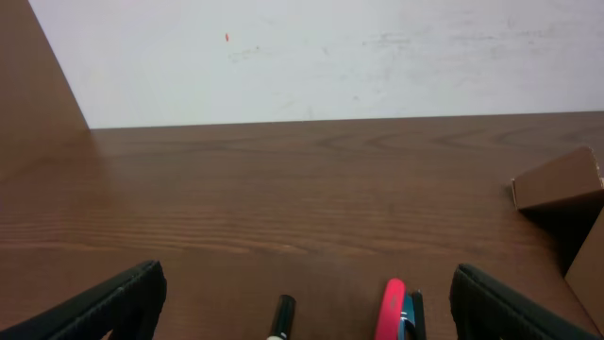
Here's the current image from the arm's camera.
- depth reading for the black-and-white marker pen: 0.250 metres
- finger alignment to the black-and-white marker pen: Left by 0.016 metres; down by 0.144 metres
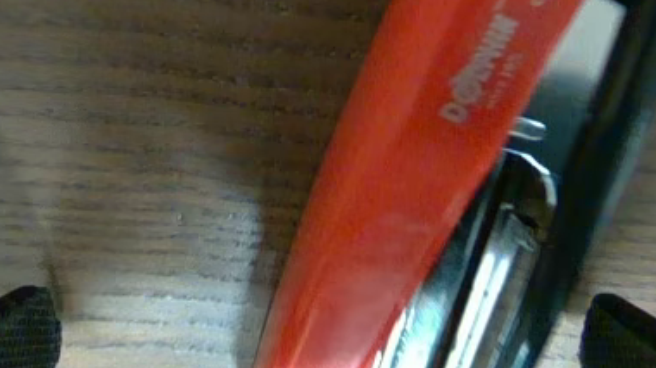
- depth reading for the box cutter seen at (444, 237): 0.073 metres
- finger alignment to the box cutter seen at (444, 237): Right by 0.018 metres; up by 0.027 metres
